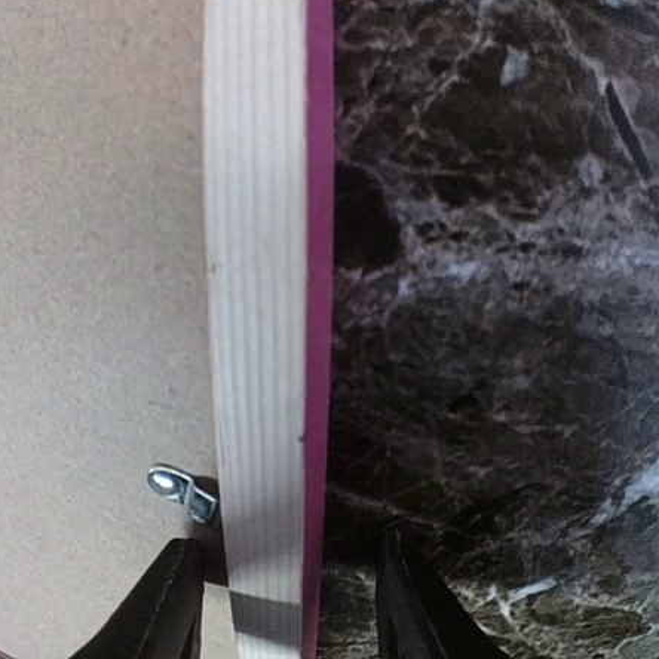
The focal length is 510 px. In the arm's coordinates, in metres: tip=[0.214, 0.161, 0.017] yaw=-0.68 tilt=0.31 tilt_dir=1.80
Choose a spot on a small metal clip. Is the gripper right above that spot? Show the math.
Small metal clip: at (169, 481)
Going straight down, the gripper lands at: (291, 561)
Offset right in the picture ~ -0.026 m
Offset up in the picture ~ 0.013 m
Picture right, in the arm's axes = (cos(yaw), sin(yaw)) = (cos(-0.68), sin(-0.68)) = (0.778, -0.629)
Picture up, in the arm's axes = (-sin(yaw), cos(yaw)) = (0.629, 0.778)
Move = offset right * picture right + offset up * picture up = -0.026 * (0.778, -0.629) + 0.013 * (0.629, 0.778) = (-0.012, 0.026) m
Target = tip + move = (0.214, 0.161) + (-0.012, 0.026) = (0.202, 0.187) m
Length of the move = sqrt((-0.012)**2 + 0.026**2) = 0.029 m
Lined up (within 0.02 m)? 0.029 >= 0.02, so no
